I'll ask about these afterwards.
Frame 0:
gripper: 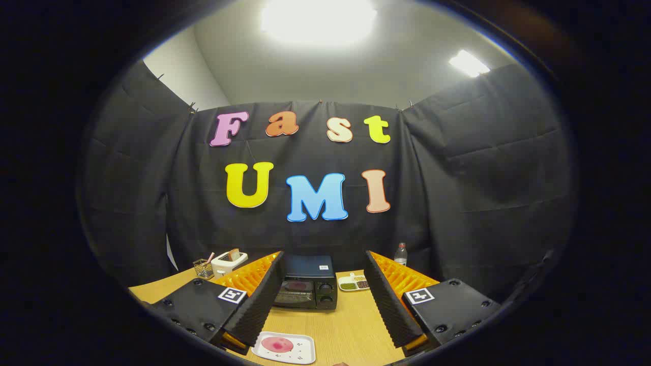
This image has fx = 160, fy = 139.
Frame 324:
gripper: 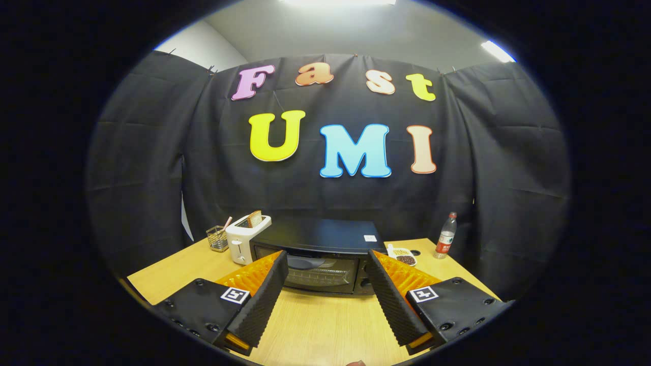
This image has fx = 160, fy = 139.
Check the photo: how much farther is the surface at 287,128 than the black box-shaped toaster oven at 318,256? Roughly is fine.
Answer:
399 mm
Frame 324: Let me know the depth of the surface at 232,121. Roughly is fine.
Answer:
728 mm
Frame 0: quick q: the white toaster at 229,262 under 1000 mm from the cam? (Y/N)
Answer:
Y
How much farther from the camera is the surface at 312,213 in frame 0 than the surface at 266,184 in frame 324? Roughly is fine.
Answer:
154 mm
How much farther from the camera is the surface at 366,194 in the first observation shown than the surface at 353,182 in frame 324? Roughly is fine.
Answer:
234 mm
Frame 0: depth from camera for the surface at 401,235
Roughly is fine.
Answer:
928 mm
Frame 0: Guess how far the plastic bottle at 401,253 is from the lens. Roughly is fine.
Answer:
630 mm
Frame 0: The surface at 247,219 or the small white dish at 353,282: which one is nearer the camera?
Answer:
The small white dish at 353,282
